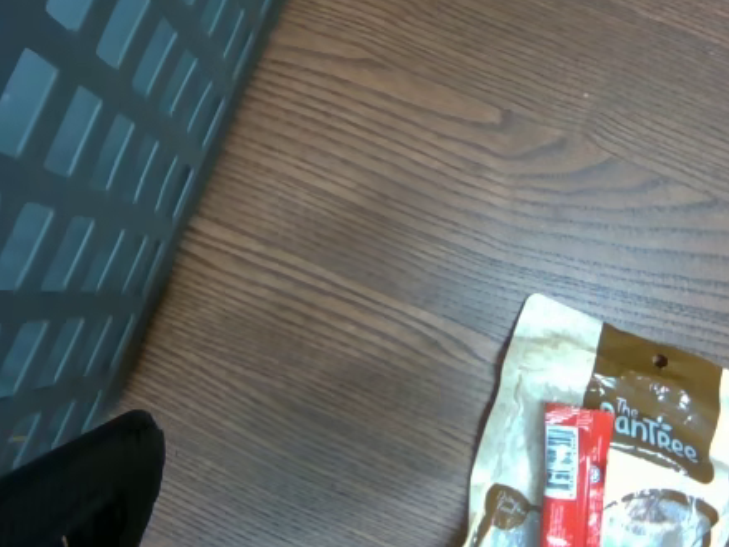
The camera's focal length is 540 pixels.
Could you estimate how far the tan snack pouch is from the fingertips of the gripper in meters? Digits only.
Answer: 0.224
